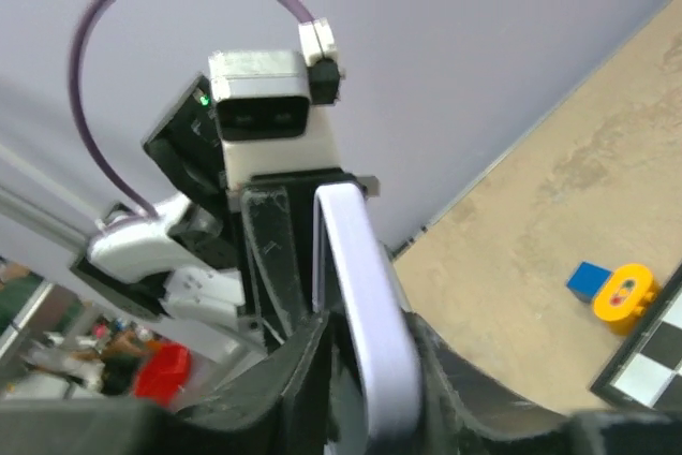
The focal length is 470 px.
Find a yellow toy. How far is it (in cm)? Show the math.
Position in the image: (622, 299)
Opposite edges: (605, 322), (648, 268)
Size in the image = √((648 − 605)² + (322 − 268)²) = 69 px
Physical size ≈ 6.3 cm
Distance = focal length × physical size ÷ size in the image = 470 × 6.3 ÷ 69 = 42.9 cm
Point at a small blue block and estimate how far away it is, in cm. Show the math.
Position in the image: (591, 276)
Opposite edges: (575, 295), (597, 266)
Size in the image = √((597 − 575)² + (295 − 266)²) = 36 px
Physical size ≈ 3.7 cm
Distance = focal length × physical size ÷ size in the image = 470 × 3.7 ÷ 36 = 48.3 cm
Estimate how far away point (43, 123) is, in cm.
70.8
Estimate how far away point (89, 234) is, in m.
0.764
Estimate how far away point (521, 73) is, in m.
0.724
